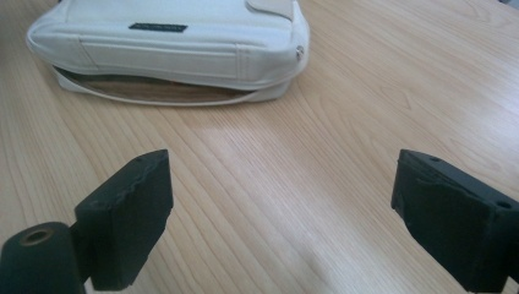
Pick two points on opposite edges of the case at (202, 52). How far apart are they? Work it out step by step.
True span ~ 20.9 cm
Edge pixels: (33, 52), (307, 52)
Span in the image = 307 - 33 = 274 px
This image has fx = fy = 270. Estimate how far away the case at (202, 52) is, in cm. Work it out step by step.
Distance = focal length * true span / span in the image = 270 * 20.9 / 274 = 20.6 cm
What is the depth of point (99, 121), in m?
0.214
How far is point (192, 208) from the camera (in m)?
0.177
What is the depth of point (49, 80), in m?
0.239
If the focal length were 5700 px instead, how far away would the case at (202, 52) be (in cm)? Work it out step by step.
Distance = focal length * true span / span in the image = 5700 * 20.9 / 274 = 434.8 cm
